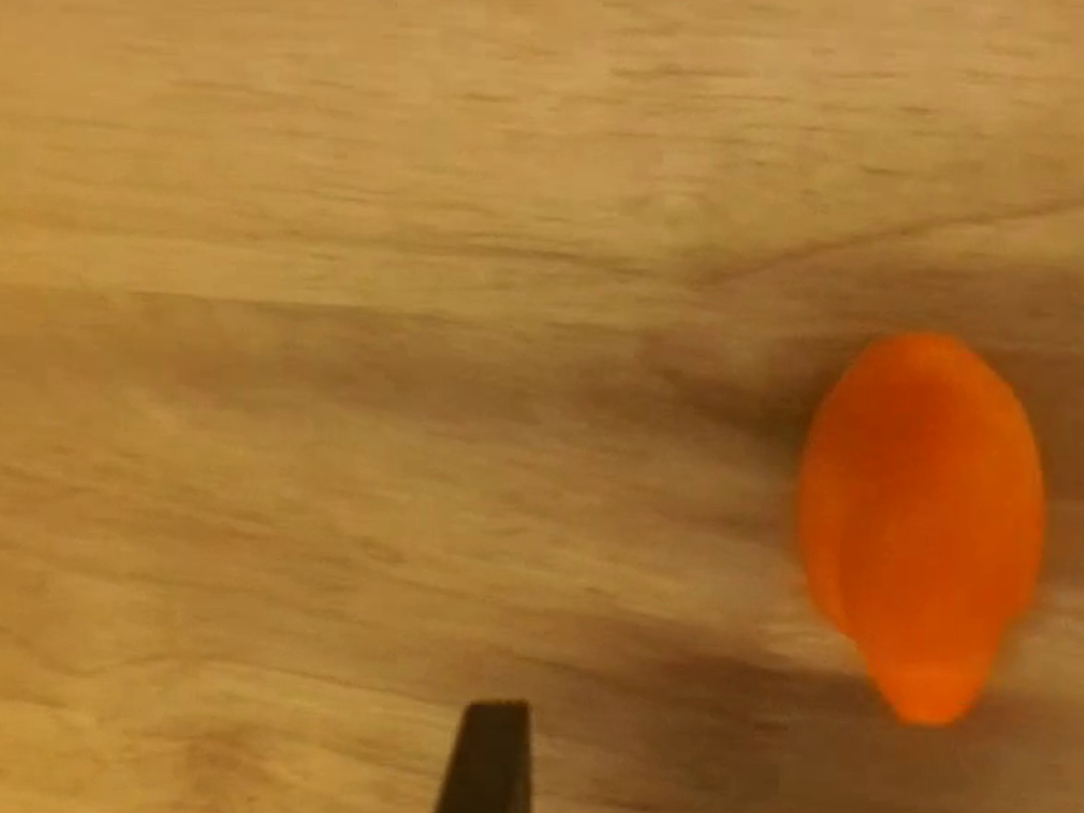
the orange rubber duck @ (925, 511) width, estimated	3.4 centimeters
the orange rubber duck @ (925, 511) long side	5.6 centimeters
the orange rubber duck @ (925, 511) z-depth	17.8 centimeters
